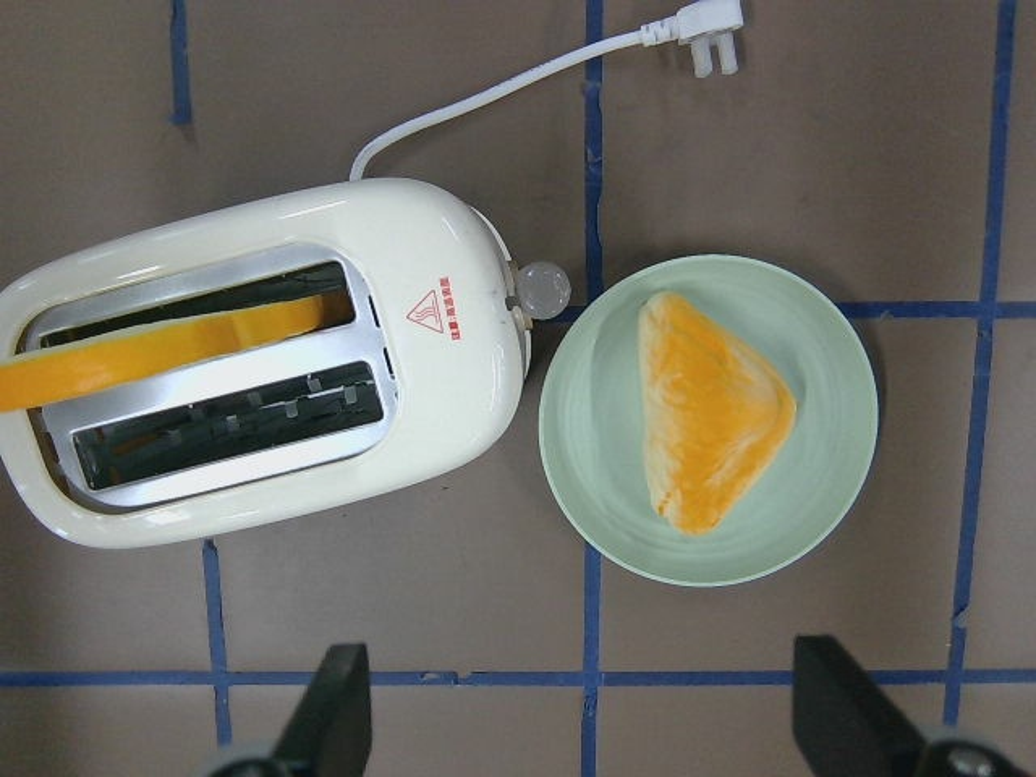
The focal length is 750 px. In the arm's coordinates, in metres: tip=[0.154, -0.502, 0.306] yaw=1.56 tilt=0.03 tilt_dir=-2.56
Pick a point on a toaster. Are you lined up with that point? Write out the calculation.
Toaster: pixel (437, 437)
Spot straight below the gripper: (551, 445)
Offset right in the image ≈ -0.048 m
Offset up in the image ≈ 0.026 m
Image right, in the arm's axes = (cos(yaw), sin(yaw)) = (cos(1.56), sin(1.56)) = (0.011, 1.000)
Image up, in the arm's axes = (-sin(yaw), cos(yaw)) = (-1.000, 0.011)
Move = offset right · image right + offset up · image up = -0.048 · (0.011, 1.000) + 0.026 · (-1.000, 0.011) = (-0.027, -0.048) m
Goal = tip + move = (0.154, -0.502) + (-0.027, -0.048) = (0.127, -0.550) m
Length of the move = √((-0.027)² + (-0.048)²) = 0.055 m
Lined up (within 0.02 m)? 0.055 ≥ 0.02, so no
